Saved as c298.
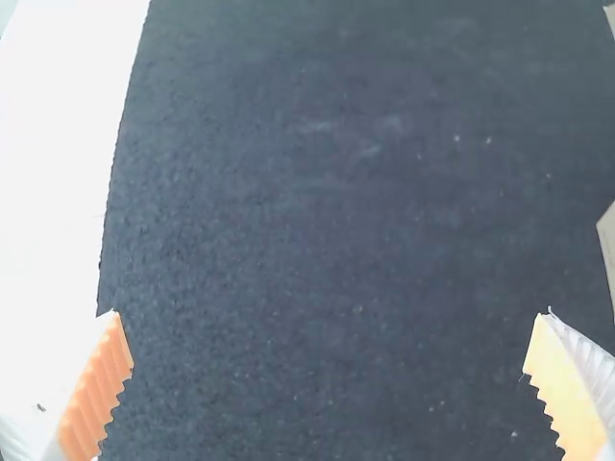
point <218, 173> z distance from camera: 411 mm
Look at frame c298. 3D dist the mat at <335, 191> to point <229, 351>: 142 mm
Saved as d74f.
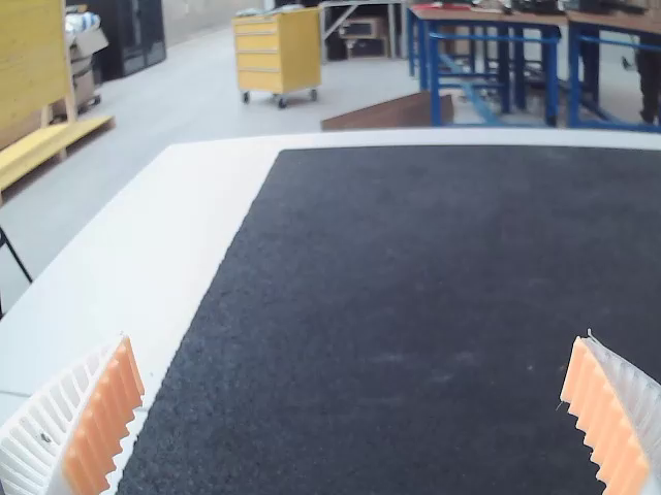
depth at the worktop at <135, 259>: 658 mm
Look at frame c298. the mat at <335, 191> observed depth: 397 mm
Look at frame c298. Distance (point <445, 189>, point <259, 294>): 157 mm
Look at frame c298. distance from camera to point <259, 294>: 370 mm
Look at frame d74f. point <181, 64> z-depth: 7762 mm
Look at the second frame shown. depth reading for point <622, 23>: 2605 mm
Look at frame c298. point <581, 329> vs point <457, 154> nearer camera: point <581, 329>
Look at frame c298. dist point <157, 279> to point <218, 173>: 98 mm
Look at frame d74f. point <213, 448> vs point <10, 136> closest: point <213, 448>
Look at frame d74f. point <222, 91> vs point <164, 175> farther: point <222, 91>
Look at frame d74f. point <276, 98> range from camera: 5103 mm
